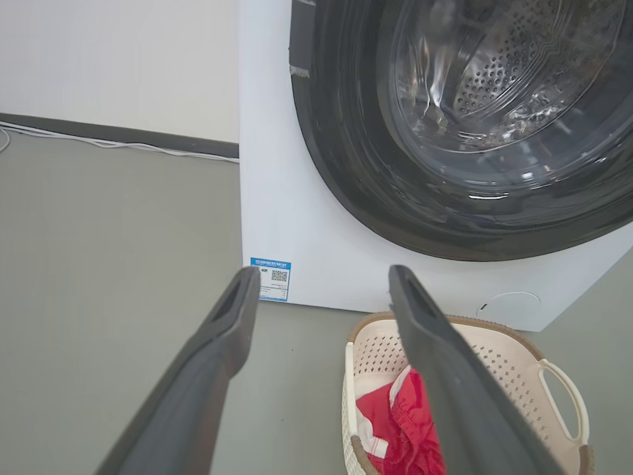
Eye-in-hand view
what is distance between the basket at (x=508, y=369) and the spot at pixel (x=622, y=407)
No need to be exact.
27 centimeters
what is distance between the spot at pixel (x=330, y=26) and the spot at pixel (x=39, y=137)
No need to be exact.
109 centimeters
what is distance between the spot at pixel (x=103, y=216) and the spot at pixel (x=248, y=43)
No need to be exact.
62 centimeters
what is distance between the spot at pixel (x=608, y=41) and the spot at pixel (x=59, y=353)
No need to be exact.
86 centimeters
Where along the depth axis is the basket at (x=508, y=369), counting from the camera? No need to be exact.
49 centimeters
